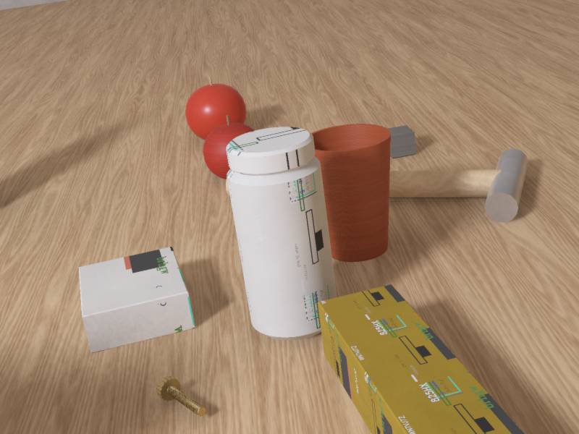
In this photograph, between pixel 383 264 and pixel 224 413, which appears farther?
pixel 383 264

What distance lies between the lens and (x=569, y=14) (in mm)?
1467

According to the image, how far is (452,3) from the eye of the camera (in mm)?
1730

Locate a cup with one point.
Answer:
[355, 188]

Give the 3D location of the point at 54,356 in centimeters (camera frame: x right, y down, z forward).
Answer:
(-16.3, 9.7, 58.6)

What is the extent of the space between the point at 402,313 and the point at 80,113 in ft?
2.848

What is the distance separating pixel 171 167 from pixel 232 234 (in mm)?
233

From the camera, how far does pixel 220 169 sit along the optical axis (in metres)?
0.860

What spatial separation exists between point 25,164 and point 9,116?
290 mm

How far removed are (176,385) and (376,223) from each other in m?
0.216

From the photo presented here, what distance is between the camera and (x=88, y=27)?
2099mm

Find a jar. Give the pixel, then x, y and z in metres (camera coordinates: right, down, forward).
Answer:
(281, 230), at (-0.005, 0.008, 0.528)

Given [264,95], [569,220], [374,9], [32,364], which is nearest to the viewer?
[32,364]

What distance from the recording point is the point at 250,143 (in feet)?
1.752

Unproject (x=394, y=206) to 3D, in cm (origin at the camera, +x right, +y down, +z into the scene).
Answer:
(9.4, -0.9, 75.9)

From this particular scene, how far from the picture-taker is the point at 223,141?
2.794 ft

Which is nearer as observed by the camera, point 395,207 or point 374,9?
point 395,207

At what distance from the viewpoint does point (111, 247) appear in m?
0.756

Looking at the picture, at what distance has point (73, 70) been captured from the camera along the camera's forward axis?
1.587m
